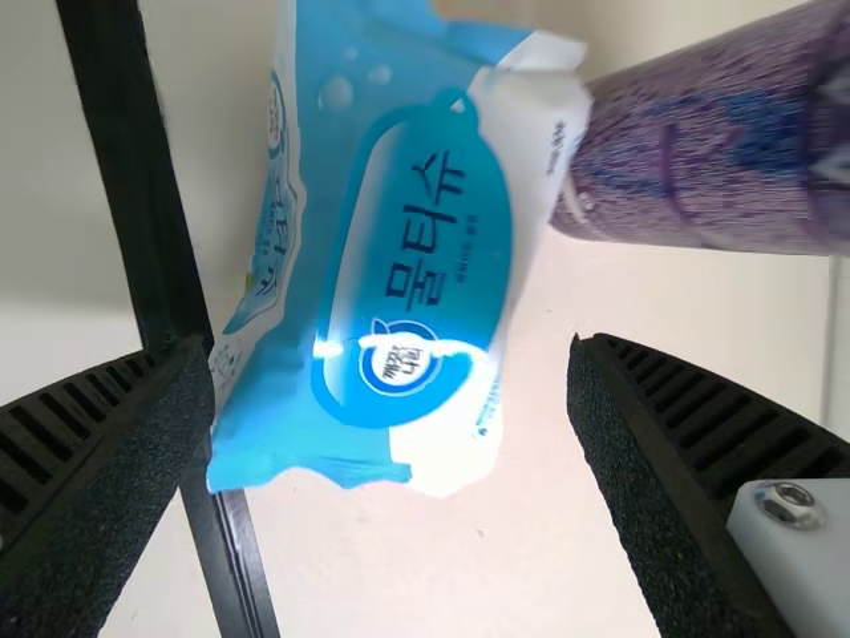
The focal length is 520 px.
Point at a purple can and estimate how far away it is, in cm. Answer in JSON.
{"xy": [732, 148], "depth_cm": 11.5}
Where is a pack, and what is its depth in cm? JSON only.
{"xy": [426, 265], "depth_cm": 11.9}
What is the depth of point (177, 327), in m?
0.16
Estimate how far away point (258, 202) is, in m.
0.16
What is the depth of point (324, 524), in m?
0.19
